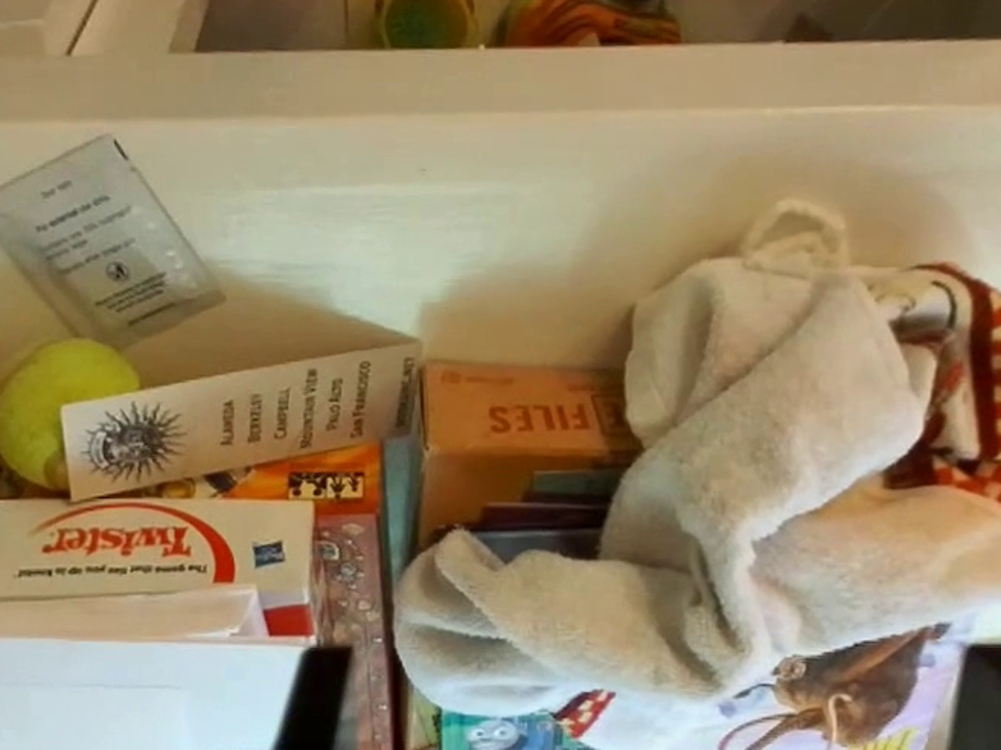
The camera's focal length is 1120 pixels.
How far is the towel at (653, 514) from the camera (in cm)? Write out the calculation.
Actual size ~ 24.2 cm
Edges: (396, 634), (952, 375)
Apparent size = sqrt((952 - 396)**2 + (634 - 375)**2) = 613 px
Distance from the camera = focal length * actual size / apparent size = 1120 * 24.2 / 613 = 44.2 cm
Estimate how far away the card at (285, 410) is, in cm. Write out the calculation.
Actual size ~ 14.6 cm
Edges: (67, 453), (413, 386)
Apparent size = sqrt((413 - 67)**2 + (453 - 386)**2) = 352 px
Distance from the camera = focal length * actual size / apparent size = 1120 * 14.6 / 352 = 46.5 cm
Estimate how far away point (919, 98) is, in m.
0.410
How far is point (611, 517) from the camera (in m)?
0.437
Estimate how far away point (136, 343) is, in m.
0.462
